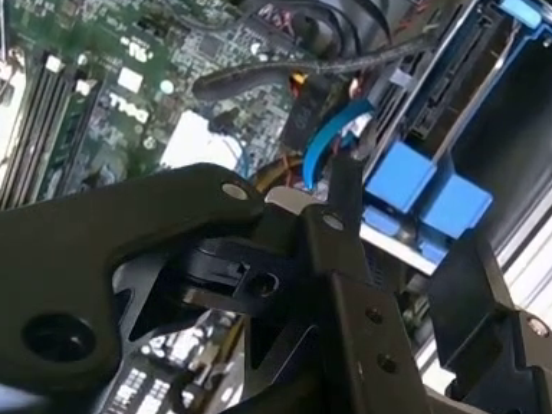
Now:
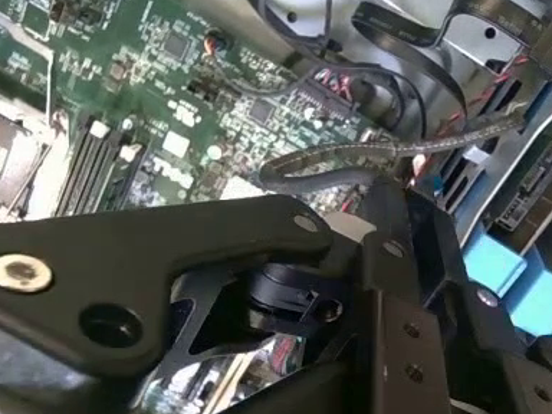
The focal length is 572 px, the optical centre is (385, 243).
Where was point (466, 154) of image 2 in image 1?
[392, 78]
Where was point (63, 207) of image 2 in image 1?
[25, 142]
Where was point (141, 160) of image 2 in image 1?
[97, 95]
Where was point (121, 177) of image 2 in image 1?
[78, 111]
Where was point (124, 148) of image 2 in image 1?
[80, 82]
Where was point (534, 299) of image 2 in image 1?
[444, 201]
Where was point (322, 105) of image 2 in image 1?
[267, 40]
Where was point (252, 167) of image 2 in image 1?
[202, 100]
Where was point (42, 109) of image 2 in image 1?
out of view
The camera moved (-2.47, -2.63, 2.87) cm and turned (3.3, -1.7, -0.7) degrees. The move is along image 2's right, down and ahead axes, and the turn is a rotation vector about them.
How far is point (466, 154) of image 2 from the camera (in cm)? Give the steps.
Match in image 1: (392, 78)
Lens distortion: small
Corrected for the turn = (392, 78) rotated by (-3.3, 1.7, 0.7) degrees = (411, 113)
Shift in x = 411 - 466 = -55 px
Pixels from centre = 411 - 385 = 26 px
Depth = (focal length · move right - pixels from centre · move ahead) / shift = (572 · (-2.47) - 26 · 2.87) / (-55) = (-1412.84 - 74.62) / (-55) = -1487.46 / (-55) = 27.0 cm
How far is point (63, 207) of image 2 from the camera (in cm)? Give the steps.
Match in image 1: (25, 142)
Lens distortion: too large to triangulate
Depth ≈ 35.8 cm
